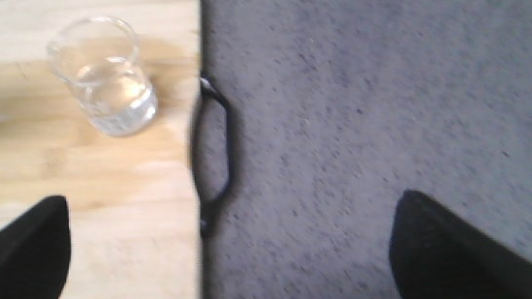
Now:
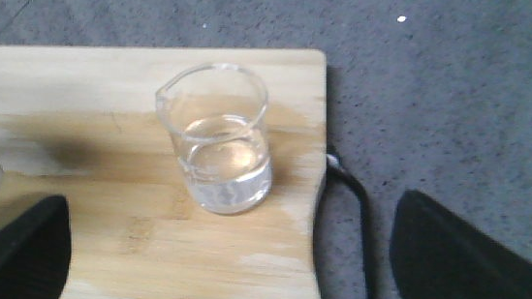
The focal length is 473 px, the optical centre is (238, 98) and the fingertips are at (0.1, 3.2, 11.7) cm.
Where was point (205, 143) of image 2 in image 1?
[94, 84]
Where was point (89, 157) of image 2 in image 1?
[3, 104]
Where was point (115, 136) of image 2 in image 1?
[23, 83]
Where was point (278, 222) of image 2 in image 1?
[163, 136]
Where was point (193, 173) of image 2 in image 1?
[89, 109]
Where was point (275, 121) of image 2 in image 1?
[157, 55]
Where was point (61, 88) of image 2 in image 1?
out of view
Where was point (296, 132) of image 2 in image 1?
[174, 62]
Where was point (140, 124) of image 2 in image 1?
[43, 70]
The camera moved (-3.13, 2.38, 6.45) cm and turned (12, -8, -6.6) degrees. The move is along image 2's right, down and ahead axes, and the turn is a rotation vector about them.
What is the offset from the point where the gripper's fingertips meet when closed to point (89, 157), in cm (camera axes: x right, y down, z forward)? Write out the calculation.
Same point in image 1: (3, 104)
Lens distortion: small
Corrected for the turn = (3, 104) rotated by (-12, 8, 6.6) degrees = (72, 179)
Disparity in y = 179 - 157 = 22 px
Pixels from centre = 179 - 98 = 81 px
Depth = (focal length · move down - pixels from centre · move ahead) / disparity = (473 · 2.38 - 81 · 6.45) / 22 = (1125.74 - 522.45) / 22 = 603.29 / 22 = 27.4 cm
Right of the camera = (x - centre x) · depth / focal length = (89 - 238) · 27.4 / 473 = -8.6 cm
Down from the camera = (y - centre y) · depth / focal length = (157 - 98) · 27.4 / 473 = 3.4 cm
Offset = (right, down, depth) - fingertips = (-8.6, 3.4, 27.4) - (0.1, 3.2, 11.7) = (-8.7, 0.2, 15.7) cm
Between the fingers? no
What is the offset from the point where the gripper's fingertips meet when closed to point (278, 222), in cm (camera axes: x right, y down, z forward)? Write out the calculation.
Same point in image 1: (163, 136)
Lens distortion: small
Corrected for the turn = (163, 136) rotated by (-12, 8, 6.6) degrees = (218, 232)
Disparity in x = 218 - 278 = -60 px
Pixels from centre = 218 - 238 = -20 px
Depth = (focal length · move right - pixels from centre · move ahead) / disparity = (473 · (-3.13) - (-20) · 6.45) / (-60) = (-1480.49 - (-129)) / (-60) = -1351.49 / (-60) = 22.5 cm
Right of the camera = (x - centre x) · depth / focal length = (278 - 238) · 22.5 / 473 = 1.9 cm
Down from the camera = (y - centre y) · depth / focal length = (222 - 98) · 22.5 / 473 = 5.9 cm
Offset = (right, down, depth) - fingertips = (1.9, 5.9, 22.5) - (0.1, 3.2, 11.7) = (1.8, 2.7, 10.8) cm
Between the fingers? no
